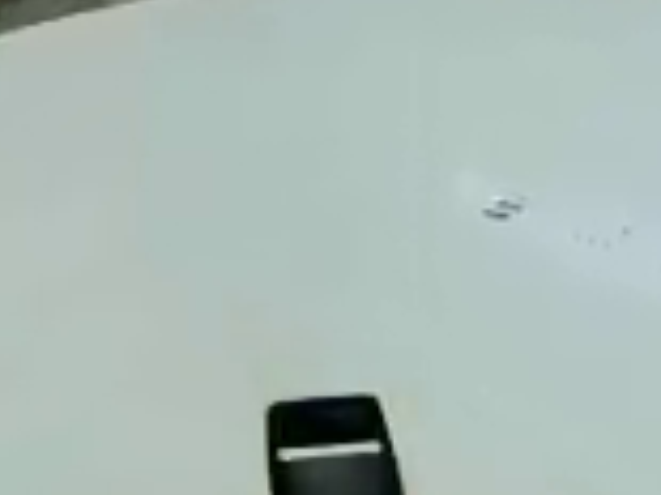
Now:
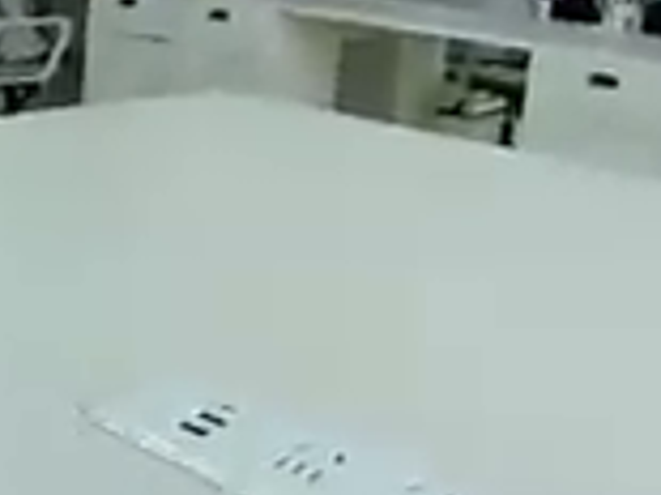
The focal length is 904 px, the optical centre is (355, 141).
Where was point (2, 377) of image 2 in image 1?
[304, 187]
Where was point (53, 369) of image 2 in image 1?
[350, 176]
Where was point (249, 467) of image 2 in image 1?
[552, 241]
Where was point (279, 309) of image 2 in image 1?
[541, 116]
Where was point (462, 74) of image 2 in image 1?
out of view
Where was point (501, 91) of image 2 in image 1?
out of view
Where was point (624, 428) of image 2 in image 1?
out of view
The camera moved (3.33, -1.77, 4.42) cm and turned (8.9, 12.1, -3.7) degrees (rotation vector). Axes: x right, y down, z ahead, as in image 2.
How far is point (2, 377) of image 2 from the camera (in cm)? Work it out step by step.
In image 1: (304, 187)
Lens distortion: too large to triangulate
Depth by eye: about 33.2 cm
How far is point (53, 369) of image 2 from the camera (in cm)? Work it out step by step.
In image 1: (350, 176)
Lens distortion: too large to triangulate
Depth by eye: about 34.5 cm
